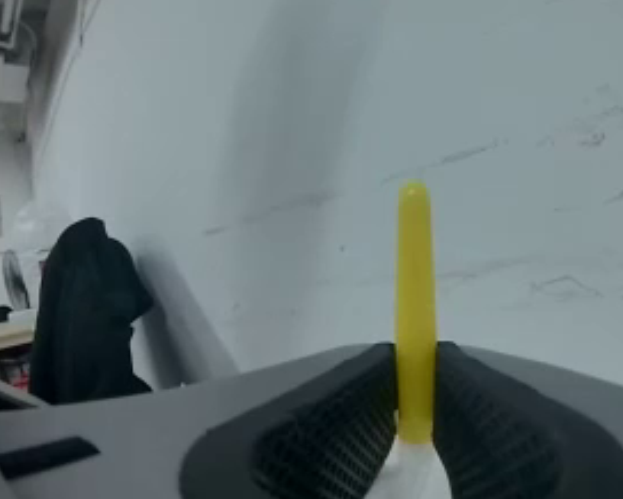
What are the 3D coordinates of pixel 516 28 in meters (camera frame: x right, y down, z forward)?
(0.173, -0.192, 0.224)

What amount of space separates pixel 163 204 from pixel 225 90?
344 mm

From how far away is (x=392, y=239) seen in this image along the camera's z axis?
14.47 inches

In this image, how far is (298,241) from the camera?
0.48 metres

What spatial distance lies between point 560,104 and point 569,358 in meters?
0.23

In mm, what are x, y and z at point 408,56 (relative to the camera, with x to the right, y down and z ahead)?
(93, -198, 307)

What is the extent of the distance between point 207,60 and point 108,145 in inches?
27.80

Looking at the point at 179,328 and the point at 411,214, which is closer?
the point at 411,214

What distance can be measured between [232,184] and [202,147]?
0.389ft

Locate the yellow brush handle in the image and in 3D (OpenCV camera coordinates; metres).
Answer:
(415,268), at (0.032, 0.007, 0.107)

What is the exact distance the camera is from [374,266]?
1.292ft

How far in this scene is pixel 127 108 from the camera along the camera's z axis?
3.073ft

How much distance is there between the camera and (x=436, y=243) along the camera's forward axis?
1.083 feet

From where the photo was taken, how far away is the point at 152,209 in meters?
0.85

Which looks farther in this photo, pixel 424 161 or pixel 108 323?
pixel 108 323

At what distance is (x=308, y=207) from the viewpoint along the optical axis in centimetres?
45.4

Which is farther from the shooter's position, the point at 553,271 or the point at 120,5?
the point at 120,5

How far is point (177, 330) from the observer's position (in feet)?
2.84
